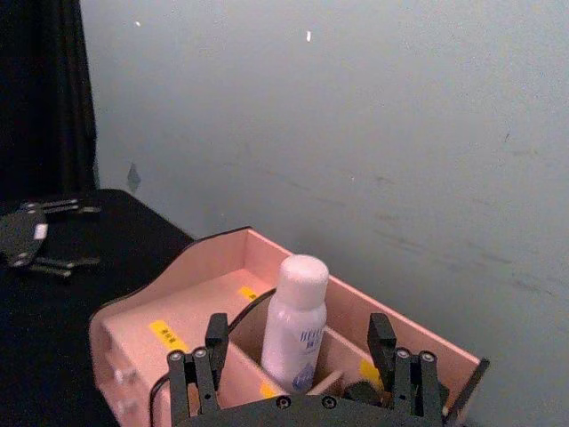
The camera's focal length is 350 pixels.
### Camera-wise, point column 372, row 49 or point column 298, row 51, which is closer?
point column 372, row 49

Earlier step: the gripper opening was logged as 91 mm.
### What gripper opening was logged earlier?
The logged gripper opening was 91 mm.

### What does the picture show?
A dark two-fingered gripper is in front of a pink divided box with a white bottle standing in it, beside a plain grey wall.

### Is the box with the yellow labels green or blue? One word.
Pink

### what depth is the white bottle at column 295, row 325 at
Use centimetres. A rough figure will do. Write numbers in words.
twenty-five centimetres

